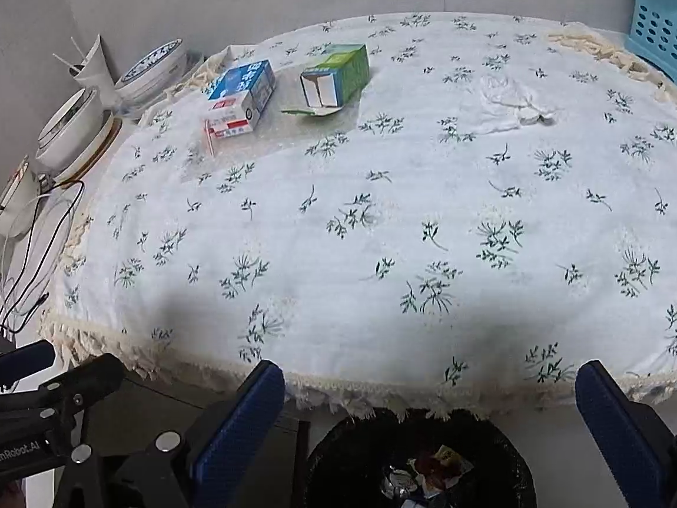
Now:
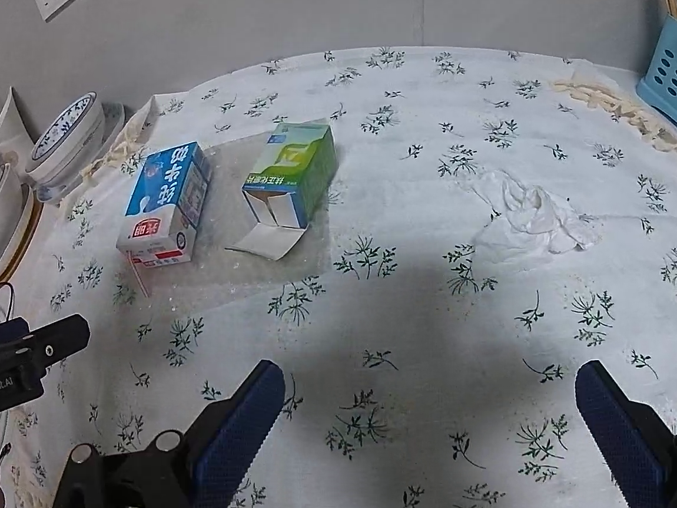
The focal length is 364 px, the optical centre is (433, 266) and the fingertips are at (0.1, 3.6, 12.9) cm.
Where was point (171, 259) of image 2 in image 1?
[237, 129]
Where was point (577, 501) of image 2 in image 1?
[530, 291]
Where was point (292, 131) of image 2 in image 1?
[338, 47]
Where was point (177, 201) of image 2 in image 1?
[250, 89]
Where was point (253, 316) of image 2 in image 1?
[293, 158]
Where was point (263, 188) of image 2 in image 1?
[314, 73]
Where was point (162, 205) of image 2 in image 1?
[238, 91]
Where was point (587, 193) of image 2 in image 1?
[560, 96]
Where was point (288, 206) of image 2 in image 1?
[330, 84]
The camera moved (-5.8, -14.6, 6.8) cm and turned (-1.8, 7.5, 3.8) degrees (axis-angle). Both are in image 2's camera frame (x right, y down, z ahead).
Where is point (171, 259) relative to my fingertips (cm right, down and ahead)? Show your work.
In image 1: (237, 129)
Lens distortion: too large to triangulate
Depth by eye ≈ 25.0 cm
Right of the camera ≈ -22.3 cm
Down from the camera ≈ -0.5 cm
From the fingertips = (right, down, depth) - fingertips = (-22.3, -0.5, 25.0) - (0.1, 3.6, 12.9) = (-22.4, -4.1, 12.1) cm
Between the fingers? no
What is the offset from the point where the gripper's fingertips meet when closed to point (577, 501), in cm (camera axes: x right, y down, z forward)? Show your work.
In image 1: (530, 291)
Lens distortion: too large to triangulate
Depth by eye ≈ 18.7 cm
Right of the camera ≈ 9.4 cm
Down from the camera ≈ 15.3 cm
From the fingertips = (right, down, depth) - fingertips = (9.4, 15.3, 18.7) - (0.1, 3.6, 12.9) = (9.3, 11.7, 5.8) cm
Between the fingers? no
